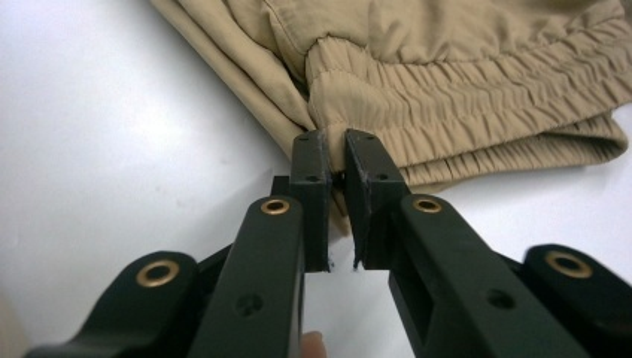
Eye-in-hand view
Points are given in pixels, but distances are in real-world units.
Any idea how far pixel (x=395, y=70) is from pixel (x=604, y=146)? Around 11.7 cm
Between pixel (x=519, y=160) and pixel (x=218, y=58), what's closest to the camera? Pixel (x=218, y=58)
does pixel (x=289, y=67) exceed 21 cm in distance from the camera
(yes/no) No
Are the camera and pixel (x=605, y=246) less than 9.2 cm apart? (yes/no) No
